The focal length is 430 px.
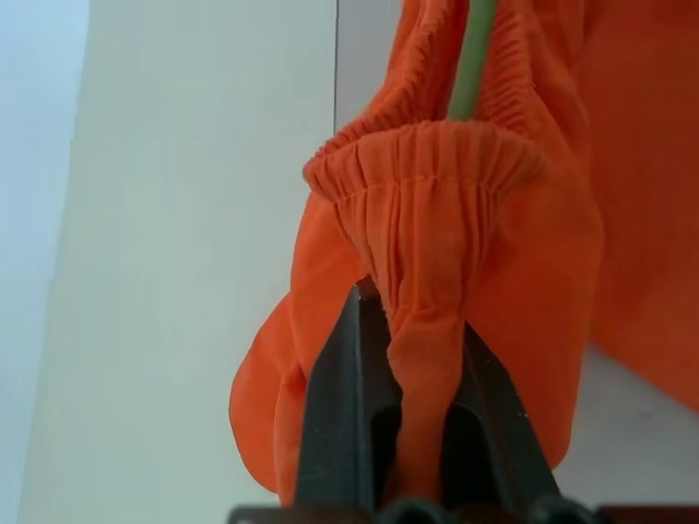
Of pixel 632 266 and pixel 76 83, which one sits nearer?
pixel 632 266

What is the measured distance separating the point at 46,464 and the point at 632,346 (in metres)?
0.521

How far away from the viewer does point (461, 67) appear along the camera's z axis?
83 millimetres

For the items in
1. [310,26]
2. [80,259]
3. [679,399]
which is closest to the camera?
[679,399]

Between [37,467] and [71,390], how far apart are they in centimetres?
9.3

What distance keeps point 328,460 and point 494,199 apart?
4.4cm

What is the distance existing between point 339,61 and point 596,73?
17.5 cm

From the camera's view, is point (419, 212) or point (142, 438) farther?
point (142, 438)

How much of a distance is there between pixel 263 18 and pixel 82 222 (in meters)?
0.299

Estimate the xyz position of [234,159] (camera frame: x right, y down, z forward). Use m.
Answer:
(-0.091, -0.082, 0.339)

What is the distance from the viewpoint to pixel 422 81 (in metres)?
0.083

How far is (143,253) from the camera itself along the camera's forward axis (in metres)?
0.389

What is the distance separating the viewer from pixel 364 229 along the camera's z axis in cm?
6.7

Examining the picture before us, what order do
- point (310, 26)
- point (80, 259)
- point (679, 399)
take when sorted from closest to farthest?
point (679, 399), point (310, 26), point (80, 259)

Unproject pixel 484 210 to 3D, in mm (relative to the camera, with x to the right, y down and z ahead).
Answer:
(20, -8, 63)

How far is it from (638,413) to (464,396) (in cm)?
15.2

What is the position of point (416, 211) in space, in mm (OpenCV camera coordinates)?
(10, -7, 61)

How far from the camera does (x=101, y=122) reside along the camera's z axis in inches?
18.98

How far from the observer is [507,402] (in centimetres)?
6.2

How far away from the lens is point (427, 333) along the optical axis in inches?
2.40

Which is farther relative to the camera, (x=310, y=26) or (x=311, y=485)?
(x=310, y=26)

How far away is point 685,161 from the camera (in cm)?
15.9

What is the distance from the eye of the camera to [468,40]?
0.275ft
